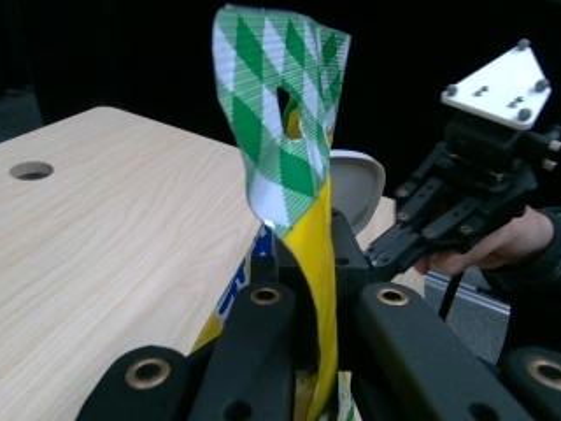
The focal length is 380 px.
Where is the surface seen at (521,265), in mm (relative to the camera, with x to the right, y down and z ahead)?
(223, 51, 356)

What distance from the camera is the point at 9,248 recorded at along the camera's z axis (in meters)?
0.374

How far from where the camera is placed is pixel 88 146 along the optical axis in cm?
56.7

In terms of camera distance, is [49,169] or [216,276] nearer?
[216,276]

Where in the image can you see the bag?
(286, 139)

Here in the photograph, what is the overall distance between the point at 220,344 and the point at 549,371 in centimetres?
5.0

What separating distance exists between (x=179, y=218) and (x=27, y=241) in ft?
0.536

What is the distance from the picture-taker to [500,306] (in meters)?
1.458

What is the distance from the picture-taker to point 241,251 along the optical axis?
447 millimetres

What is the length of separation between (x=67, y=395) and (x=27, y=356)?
49mm

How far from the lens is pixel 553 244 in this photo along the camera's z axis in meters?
0.345

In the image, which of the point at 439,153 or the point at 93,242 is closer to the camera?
the point at 439,153

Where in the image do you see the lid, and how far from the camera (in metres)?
(356, 179), 0.298 metres

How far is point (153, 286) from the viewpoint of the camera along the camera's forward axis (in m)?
0.375

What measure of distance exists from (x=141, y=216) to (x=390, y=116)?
0.972 meters

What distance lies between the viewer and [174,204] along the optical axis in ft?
1.614

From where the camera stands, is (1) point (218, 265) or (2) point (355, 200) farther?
(1) point (218, 265)

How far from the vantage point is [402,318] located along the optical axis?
66 mm

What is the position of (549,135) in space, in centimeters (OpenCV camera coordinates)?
(16.1, -4.5, 22.9)
